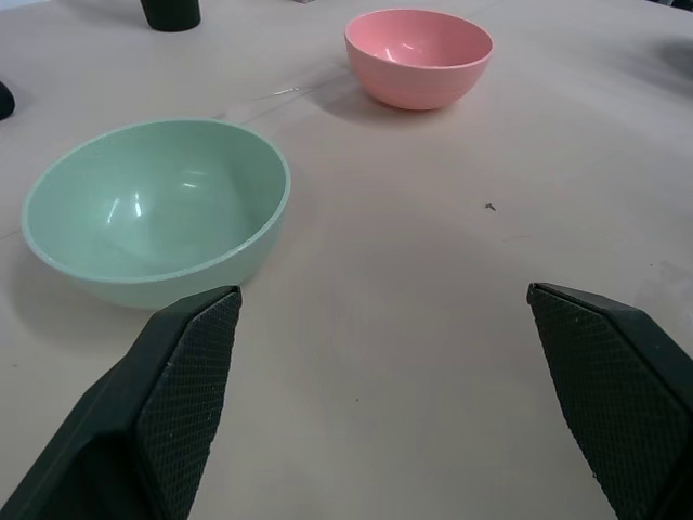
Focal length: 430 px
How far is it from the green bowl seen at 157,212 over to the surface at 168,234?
about 0.021 metres

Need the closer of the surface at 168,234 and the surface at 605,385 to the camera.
the surface at 605,385

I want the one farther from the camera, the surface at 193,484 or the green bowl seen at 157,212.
the green bowl seen at 157,212

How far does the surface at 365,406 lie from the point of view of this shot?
about 0.211 metres

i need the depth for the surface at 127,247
about 0.260 metres

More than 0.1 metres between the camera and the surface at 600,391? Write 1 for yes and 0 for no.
0

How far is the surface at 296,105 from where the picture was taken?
about 0.409 metres

